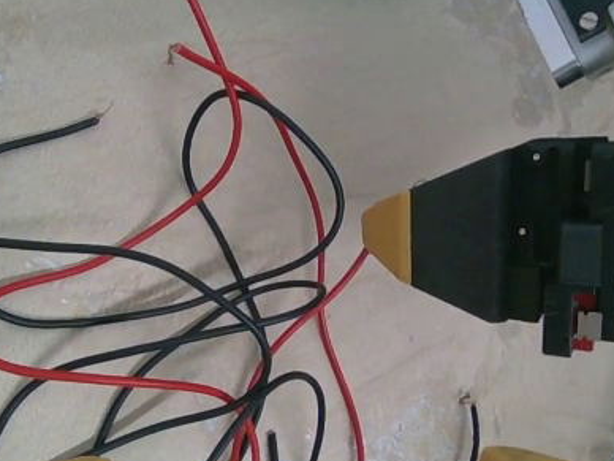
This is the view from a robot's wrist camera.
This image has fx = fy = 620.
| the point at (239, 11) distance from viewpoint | 31.0 centimeters |
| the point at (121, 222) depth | 24.8 centimeters |
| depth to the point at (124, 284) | 24.2 centimeters |
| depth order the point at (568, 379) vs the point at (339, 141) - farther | The point at (568, 379) |
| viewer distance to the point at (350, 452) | 29.0 centimeters |
